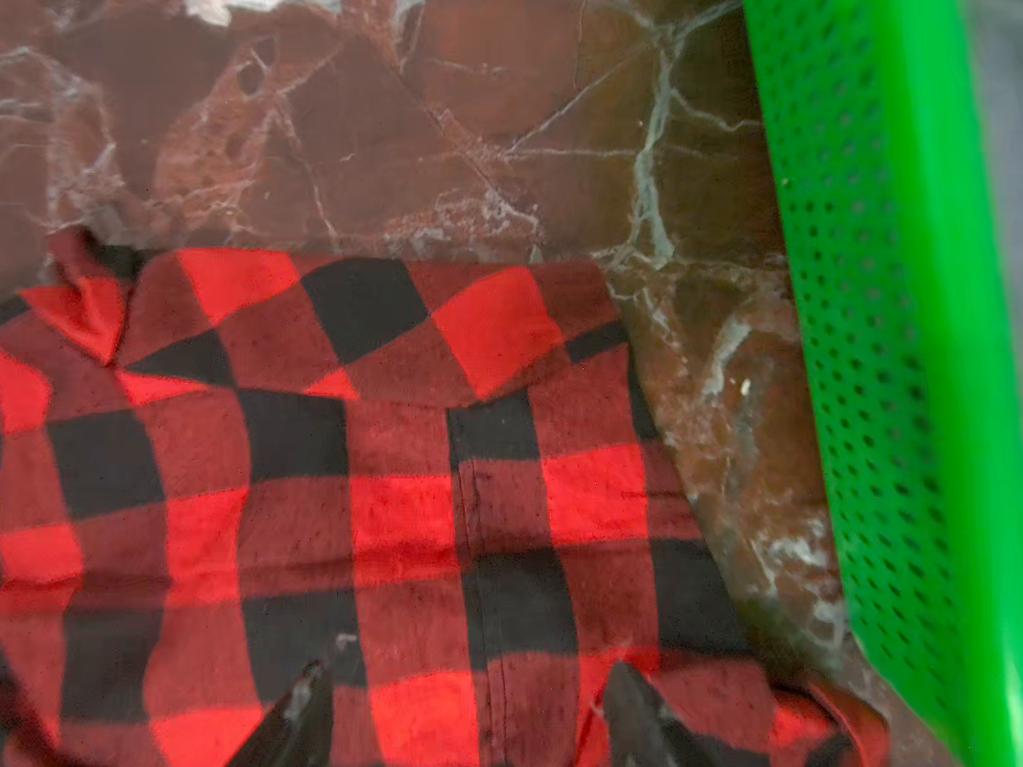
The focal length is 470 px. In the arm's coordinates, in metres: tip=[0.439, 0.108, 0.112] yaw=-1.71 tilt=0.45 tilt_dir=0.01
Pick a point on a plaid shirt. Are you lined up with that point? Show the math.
Plaid shirt: pixel (186, 477)
Where the gripper would land: (474, 551)
Error right in the picture ≈ -0.111 m
Error up in the picture ≈ 0.027 m
Picture right, in the arm's axes = (cos(yaw), sin(yaw)) = (cos(-1.71), sin(-1.71)) = (-0.139, -0.990)
Picture up, in the arm's axes = (-sin(yaw), cos(yaw)) = (0.990, -0.139)
Move = error right · picture right + error up · picture up = -0.111 · (-0.139, -0.990) + 0.027 · (0.990, -0.139) = (0.042, 0.106) m
Target = tip + move = (0.439, 0.108) + (0.042, 0.106) = (0.481, 0.214) m
Length of the move = √(0.042² + 0.106²) = 0.114 m
Lined up (within 0.02 m)? 0.114 ≥ 0.02, so no
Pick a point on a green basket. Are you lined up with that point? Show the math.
Green basket: pixel (866, 93)
Where the gripper would land: (474, 551)
Error right in the picture ≈ 0.095 m
Error up in the picture ≈ 0.120 m
Picture right, in the arm's axes = (cos(yaw), sin(yaw)) = (cos(-1.71), sin(-1.71)) = (-0.139, -0.990)
Picture up, in the arm's axes = (-sin(yaw), cos(yaw)) = (0.990, -0.139)
Move = error right · picture right + error up · picture up = 0.095 · (-0.139, -0.990) + 0.120 · (0.990, -0.139) = (0.106, -0.111) m
Target = tip + move = (0.439, 0.108) + (0.106, -0.111) = (0.545, -0.003) m
Length of the move = √(0.106² + (-0.111)²) = 0.153 m
Lined up (within 0.02 m)? 0.153 ≥ 0.02, so no
